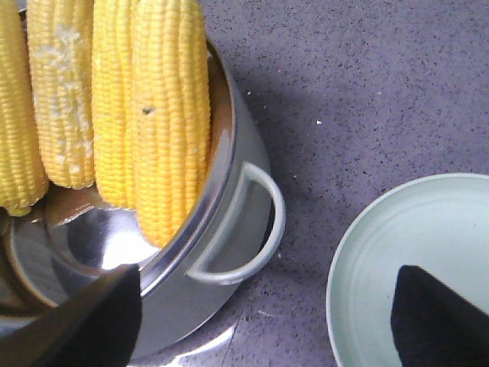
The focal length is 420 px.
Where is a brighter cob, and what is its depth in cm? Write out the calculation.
Position in the image: (23, 180)
Endpoints: (24, 38), (24, 214)
Apparent span = 214 − 38 = 176 px
Real span ≈ 13.5 cm
Depth = focal length × real span / apparent span = 420 × 13.5 / 176 = 32.2 cm
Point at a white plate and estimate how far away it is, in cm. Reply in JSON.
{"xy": [469, 228], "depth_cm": 32.3}
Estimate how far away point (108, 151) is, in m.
0.280
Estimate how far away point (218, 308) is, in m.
0.303
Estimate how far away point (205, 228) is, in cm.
22.7
